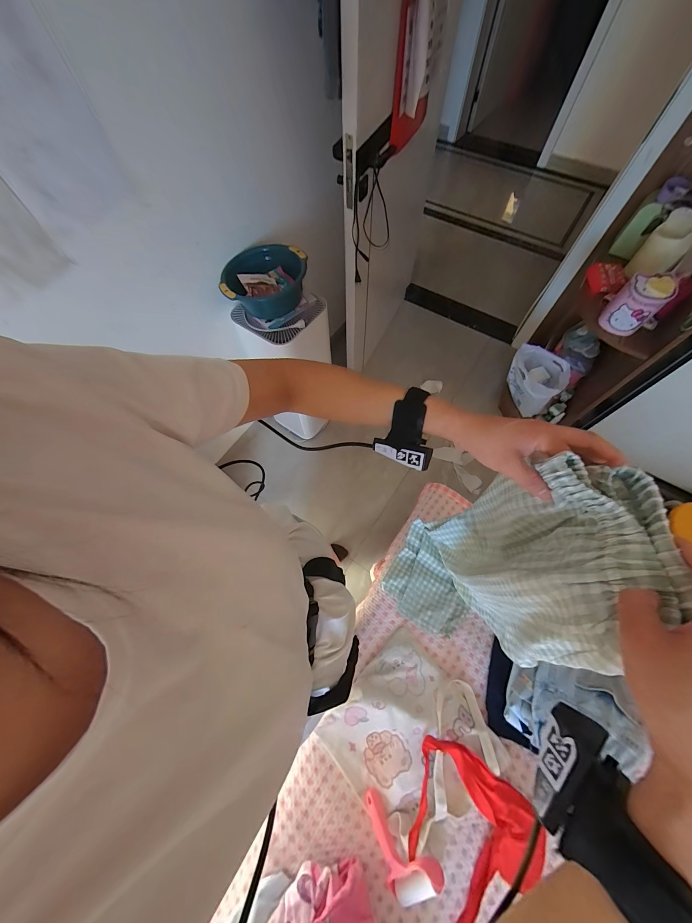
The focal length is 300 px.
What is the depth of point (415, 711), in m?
0.669
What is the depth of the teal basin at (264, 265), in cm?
99.1
